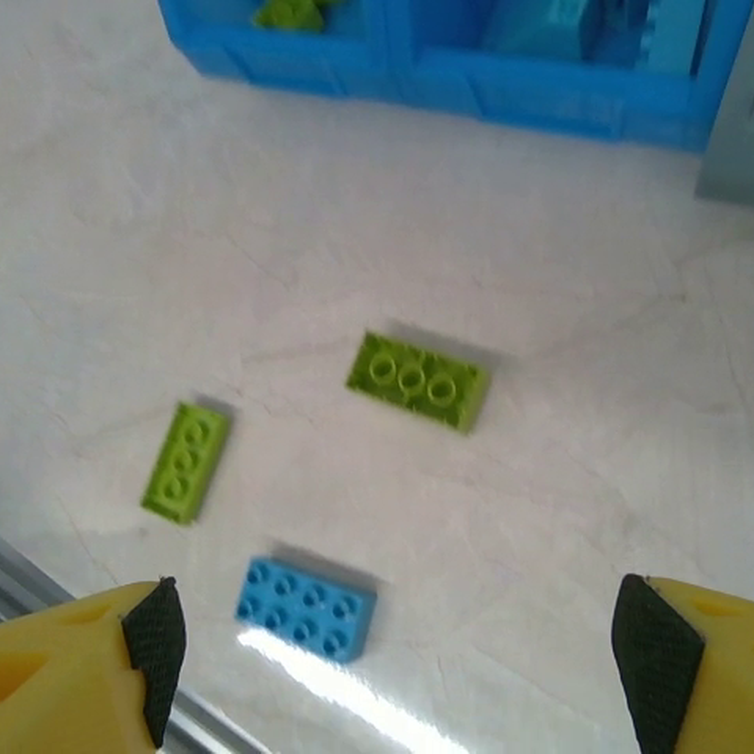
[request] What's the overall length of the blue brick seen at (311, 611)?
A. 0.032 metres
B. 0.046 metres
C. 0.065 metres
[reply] C
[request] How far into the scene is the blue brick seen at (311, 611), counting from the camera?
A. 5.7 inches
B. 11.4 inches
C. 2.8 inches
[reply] B
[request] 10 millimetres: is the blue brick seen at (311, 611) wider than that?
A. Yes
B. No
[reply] A
